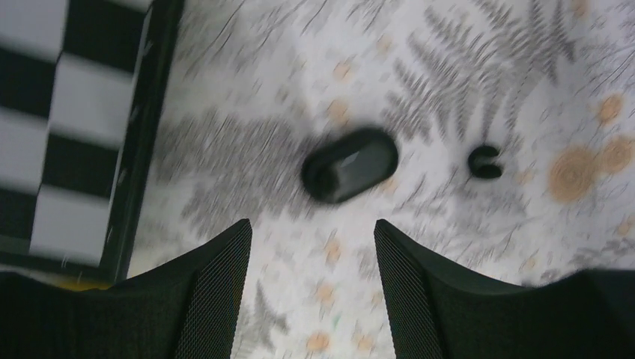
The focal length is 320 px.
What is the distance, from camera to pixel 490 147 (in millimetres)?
226

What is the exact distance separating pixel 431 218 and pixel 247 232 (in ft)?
0.50

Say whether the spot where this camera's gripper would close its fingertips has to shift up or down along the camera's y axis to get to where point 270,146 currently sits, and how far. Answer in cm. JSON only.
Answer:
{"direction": "up", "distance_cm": 4.2}

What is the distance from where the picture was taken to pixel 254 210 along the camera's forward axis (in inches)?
8.51

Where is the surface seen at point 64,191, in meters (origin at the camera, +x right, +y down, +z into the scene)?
(-0.140, 0.004, 0.175)

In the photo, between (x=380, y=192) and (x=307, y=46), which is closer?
(x=307, y=46)

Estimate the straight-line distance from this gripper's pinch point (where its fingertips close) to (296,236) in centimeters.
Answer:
7.9

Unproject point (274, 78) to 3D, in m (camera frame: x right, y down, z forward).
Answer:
(-0.028, -0.065, 0.199)

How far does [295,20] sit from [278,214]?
123 mm

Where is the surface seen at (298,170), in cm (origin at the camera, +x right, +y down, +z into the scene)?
(-1.4, -0.8, 21.5)

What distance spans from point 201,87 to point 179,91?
1.3 cm

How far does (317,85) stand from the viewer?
0.670 feet

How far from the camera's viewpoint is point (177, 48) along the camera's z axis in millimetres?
186

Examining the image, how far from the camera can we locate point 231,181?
0.686ft

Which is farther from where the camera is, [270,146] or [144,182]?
[270,146]

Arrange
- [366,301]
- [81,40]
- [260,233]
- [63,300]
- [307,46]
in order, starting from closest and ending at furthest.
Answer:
1. [63,300]
2. [81,40]
3. [307,46]
4. [260,233]
5. [366,301]

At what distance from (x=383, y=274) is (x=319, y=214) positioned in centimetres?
9.8

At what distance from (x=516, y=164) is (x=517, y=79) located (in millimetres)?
61

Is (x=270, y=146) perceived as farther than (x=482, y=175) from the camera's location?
No

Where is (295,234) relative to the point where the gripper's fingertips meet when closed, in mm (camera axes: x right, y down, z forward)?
(-14, 17, 75)

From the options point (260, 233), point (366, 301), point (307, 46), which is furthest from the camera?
point (366, 301)

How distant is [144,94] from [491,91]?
0.22 m

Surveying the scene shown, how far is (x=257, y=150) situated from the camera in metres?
0.21

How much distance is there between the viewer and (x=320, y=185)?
196 millimetres

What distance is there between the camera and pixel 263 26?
0.19 meters

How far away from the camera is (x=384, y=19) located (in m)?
0.20

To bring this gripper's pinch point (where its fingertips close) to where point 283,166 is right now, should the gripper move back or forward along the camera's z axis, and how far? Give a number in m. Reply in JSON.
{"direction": "forward", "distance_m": 0.063}
